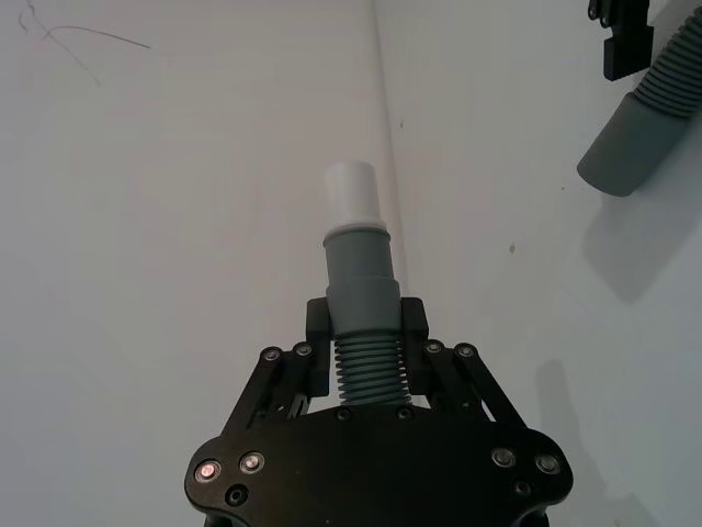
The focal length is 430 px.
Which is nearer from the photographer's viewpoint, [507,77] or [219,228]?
[507,77]

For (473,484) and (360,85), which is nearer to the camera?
(473,484)

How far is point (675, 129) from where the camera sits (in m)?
0.189

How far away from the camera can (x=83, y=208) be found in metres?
0.504

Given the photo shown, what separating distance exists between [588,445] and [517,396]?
5.9 centimetres

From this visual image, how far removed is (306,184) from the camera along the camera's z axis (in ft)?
1.871

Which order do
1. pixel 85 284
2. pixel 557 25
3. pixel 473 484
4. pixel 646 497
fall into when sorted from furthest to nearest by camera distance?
pixel 85 284
pixel 557 25
pixel 646 497
pixel 473 484

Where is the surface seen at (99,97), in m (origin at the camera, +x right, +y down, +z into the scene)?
(-0.318, -0.213, 0.542)

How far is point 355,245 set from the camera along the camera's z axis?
0.551 ft

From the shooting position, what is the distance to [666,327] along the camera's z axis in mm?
188

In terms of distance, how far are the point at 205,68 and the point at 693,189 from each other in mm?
579

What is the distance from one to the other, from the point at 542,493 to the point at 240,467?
0.074 meters

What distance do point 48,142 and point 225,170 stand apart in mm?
208

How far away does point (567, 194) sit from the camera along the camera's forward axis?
9.83 inches

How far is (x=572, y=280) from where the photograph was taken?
0.240m

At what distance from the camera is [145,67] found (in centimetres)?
56.7

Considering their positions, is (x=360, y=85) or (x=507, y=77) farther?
(x=360, y=85)

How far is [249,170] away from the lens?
0.559 metres

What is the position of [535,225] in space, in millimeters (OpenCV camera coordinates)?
(118, -25, 274)

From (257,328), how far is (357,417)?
0.401 m

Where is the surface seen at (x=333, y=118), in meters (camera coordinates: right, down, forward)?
(-0.023, -0.207, 0.606)

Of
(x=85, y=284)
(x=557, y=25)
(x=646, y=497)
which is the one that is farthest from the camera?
(x=85, y=284)

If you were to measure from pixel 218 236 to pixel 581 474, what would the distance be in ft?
1.444
